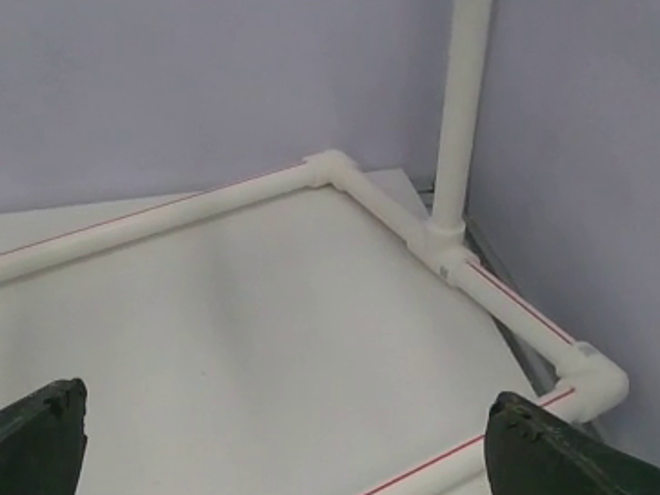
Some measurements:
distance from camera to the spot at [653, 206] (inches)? 19.3 in.
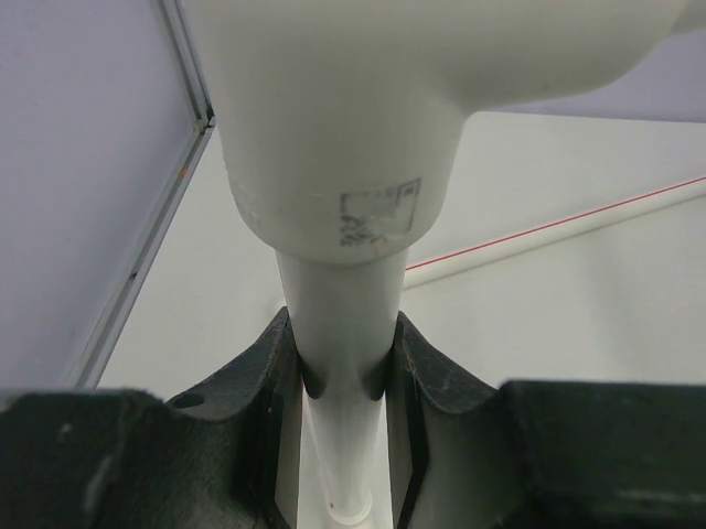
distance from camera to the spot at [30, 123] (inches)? 14.7 in.
